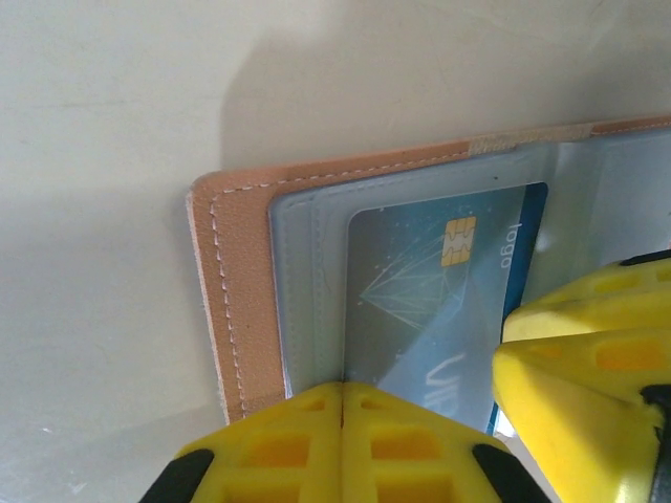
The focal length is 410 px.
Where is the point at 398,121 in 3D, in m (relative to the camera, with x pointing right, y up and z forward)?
(0.013, 0.027, 0.085)

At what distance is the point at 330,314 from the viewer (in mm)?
82

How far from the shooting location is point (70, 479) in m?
0.081

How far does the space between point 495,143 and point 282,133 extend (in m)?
0.053

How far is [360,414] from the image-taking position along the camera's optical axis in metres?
0.075

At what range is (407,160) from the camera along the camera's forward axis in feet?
0.285

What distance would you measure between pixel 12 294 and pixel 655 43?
160 mm

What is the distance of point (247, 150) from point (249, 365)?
0.043 m

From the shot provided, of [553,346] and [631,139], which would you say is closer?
[553,346]

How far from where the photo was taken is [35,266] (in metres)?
0.065

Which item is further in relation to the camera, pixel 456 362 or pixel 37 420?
pixel 456 362

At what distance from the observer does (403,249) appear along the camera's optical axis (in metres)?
0.085

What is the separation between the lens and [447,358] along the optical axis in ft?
0.340

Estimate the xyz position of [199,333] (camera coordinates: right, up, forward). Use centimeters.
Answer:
(-2.7, -1.7, 8.2)

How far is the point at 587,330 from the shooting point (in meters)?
0.100

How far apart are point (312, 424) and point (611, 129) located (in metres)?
0.114

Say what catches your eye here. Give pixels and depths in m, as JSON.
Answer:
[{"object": "card holder", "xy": [235, 283], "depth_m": 0.076}, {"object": "credit card", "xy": [419, 283], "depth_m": 0.090}]
